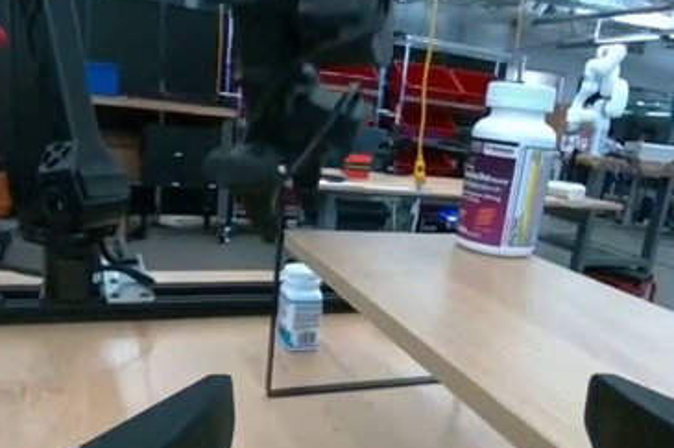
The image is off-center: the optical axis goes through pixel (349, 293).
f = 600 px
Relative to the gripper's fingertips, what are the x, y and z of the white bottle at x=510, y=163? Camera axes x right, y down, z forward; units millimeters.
110, -117, 341
